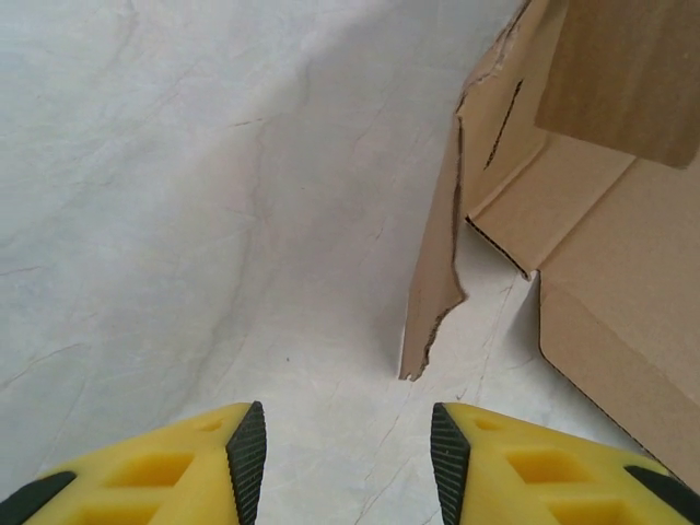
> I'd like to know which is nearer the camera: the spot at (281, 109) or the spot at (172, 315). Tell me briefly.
The spot at (172, 315), by the look of it.
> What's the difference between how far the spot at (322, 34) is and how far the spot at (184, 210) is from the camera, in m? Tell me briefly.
Looks like 0.043 metres.
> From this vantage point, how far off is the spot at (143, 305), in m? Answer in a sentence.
The camera is 0.238 metres from the spot at (143, 305).
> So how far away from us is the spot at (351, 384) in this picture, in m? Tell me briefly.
About 0.226 metres.
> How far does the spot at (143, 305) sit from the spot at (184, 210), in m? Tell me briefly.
Straight line: 0.060 metres.
